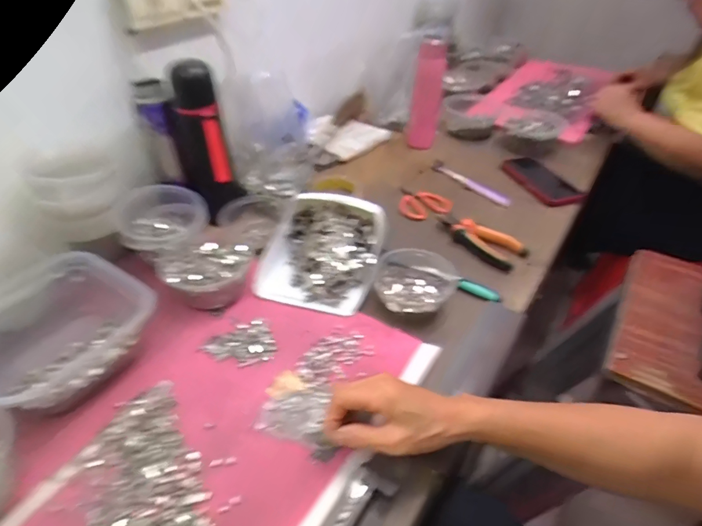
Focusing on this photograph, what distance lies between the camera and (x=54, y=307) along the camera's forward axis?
56.2 cm

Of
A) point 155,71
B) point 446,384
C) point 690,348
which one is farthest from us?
point 155,71

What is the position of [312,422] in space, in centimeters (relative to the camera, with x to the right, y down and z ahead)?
(-4.0, 16.5, 44.5)

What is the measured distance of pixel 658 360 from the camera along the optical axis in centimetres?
56.1

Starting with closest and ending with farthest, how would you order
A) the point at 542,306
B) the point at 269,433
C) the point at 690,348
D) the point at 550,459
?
the point at 550,459 < the point at 269,433 < the point at 690,348 < the point at 542,306

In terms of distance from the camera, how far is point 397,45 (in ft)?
2.903

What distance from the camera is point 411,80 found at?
0.946 m

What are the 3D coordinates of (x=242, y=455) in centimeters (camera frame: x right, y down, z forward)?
(-10.7, 18.9, 42.2)

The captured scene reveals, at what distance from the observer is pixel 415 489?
41.7 centimetres

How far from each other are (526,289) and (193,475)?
1.548ft

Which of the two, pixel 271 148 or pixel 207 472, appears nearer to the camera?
pixel 207 472

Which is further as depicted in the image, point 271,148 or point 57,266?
point 271,148

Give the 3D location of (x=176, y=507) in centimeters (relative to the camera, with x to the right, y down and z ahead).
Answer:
(-15.5, 21.7, 38.1)

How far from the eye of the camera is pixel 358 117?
1118mm

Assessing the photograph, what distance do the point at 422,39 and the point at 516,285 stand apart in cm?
52.6

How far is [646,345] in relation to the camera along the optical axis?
0.582 meters

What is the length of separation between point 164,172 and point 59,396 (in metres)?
0.382

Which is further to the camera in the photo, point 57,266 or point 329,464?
point 57,266

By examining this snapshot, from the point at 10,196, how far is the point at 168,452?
37.3 cm

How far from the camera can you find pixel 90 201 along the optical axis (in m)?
0.573

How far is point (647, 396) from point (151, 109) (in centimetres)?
78.2

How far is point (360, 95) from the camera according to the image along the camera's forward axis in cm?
106.5

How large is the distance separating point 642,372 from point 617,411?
0.191 metres
